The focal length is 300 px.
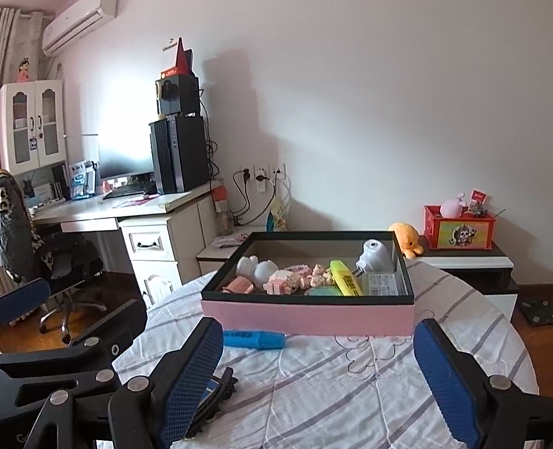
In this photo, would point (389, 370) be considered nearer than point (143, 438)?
No

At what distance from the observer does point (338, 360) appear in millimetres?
317

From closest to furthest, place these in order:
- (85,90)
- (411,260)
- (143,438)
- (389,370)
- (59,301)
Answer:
(143,438) < (389,370) < (411,260) < (59,301) < (85,90)

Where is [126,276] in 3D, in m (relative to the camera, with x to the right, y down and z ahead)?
(-1.216, 0.388, 2.190)

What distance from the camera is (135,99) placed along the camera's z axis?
170.8 cm

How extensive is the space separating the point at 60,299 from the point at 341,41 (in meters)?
2.163

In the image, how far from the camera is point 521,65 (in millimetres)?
1041

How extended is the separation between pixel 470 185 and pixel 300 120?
94.7 cm

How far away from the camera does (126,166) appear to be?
167.1cm

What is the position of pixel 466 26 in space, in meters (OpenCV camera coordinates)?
(0.926, -1.061, 1.084)

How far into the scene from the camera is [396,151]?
4.565 ft

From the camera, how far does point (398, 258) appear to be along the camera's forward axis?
46.3cm

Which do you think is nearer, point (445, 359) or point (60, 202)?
point (445, 359)

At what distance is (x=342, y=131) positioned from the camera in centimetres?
143.9

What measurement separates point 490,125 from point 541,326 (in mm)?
1121

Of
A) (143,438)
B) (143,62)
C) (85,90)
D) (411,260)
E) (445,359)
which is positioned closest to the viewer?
(143,438)

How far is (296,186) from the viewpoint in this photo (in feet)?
5.194

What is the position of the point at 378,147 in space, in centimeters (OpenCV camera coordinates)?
(49.8, -39.1, 141.1)

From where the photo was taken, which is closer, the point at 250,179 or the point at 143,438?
the point at 143,438

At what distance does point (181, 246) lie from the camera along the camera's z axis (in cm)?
130.9

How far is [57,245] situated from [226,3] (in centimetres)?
173.9

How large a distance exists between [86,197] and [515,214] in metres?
2.805

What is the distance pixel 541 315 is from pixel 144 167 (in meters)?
2.415
